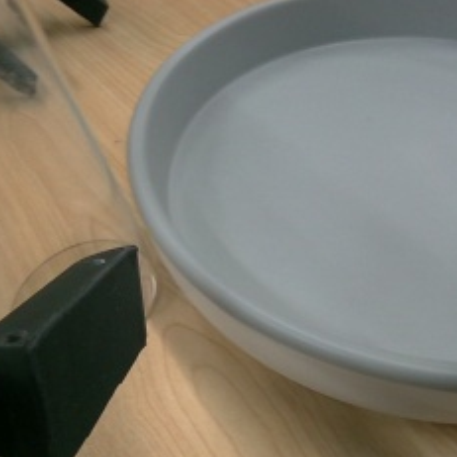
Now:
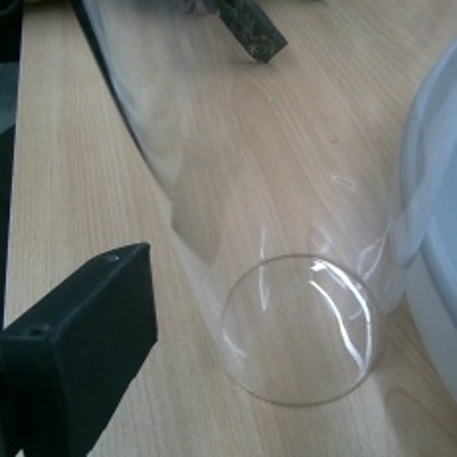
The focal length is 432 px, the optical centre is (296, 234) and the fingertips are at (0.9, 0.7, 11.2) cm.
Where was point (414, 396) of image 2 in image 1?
[188, 325]
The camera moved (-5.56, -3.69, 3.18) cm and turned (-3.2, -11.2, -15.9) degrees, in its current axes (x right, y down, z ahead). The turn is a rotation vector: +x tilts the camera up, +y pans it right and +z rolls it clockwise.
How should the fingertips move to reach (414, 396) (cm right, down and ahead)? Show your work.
Match in image 1: (188, 325)
Lens distortion: small
With the camera's turn undone = (188, 325) rotated by (3.2, 11.2, 15.9) degrees = (258, 278)
Parallax in x = 258 − 414 = -156 px
Pixels from centre = 258 − 296 = -38 px
Depth = (focal length × move right − pixels from centre × move ahead) ÷ parallax = (432 × (-5.56) − (-38) × 3.18) ÷ (-156) = (-2401.92 − (-120.84)) ÷ (-156) = -2281.08 ÷ (-156) = 14.6 cm
Right of the camera = (x − centre x) × depth ÷ focal length = (414 − 296) × 14.6 ÷ 432 = 4.0 cm
Down from the camera = (y − centre y) × depth ÷ focal length = (396 − 234) × 14.6 ÷ 432 = 5.5 cm
From the fingertips = (right, down, depth) − fingertips = (4.0, 5.5, 14.6) − (0.9, 0.7, 11.2) = (3.1, 4.8, 3.4) cm
Between the fingers? no
